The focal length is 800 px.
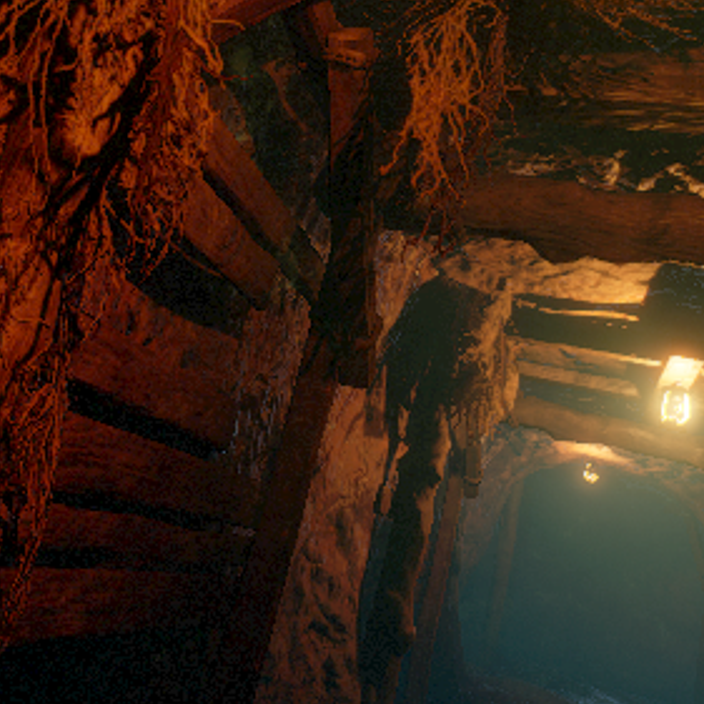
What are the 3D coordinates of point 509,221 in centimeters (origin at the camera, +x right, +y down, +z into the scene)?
(85, -74, 447)

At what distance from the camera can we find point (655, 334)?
7.89 m

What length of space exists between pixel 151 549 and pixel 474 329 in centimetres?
485

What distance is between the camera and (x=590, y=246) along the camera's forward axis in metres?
4.43

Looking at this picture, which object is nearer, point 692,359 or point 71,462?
point 71,462

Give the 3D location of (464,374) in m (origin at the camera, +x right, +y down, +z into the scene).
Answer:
(1.03, 0.16, 7.93)

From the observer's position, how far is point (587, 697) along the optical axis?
1849 centimetres

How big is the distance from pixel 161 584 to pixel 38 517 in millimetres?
1892

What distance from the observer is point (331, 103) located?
11.5 feet

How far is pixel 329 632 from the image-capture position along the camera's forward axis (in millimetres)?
7164

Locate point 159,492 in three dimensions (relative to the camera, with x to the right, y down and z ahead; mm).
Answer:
(-798, 549, 3301)

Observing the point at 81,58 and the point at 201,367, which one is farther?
the point at 201,367

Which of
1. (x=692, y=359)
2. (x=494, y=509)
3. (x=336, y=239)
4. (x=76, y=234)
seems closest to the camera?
(x=76, y=234)

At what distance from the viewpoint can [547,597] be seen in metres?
23.2

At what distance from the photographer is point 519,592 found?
23346 millimetres

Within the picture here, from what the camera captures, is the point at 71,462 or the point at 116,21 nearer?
the point at 116,21

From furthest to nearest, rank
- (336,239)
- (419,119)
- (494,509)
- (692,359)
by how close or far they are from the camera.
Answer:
(494,509) → (692,359) → (336,239) → (419,119)

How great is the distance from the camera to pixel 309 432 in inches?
168

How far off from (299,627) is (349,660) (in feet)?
2.11

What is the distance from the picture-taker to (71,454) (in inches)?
104

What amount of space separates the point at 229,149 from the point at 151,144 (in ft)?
5.00

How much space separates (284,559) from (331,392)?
86 cm

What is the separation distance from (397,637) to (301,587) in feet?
3.69
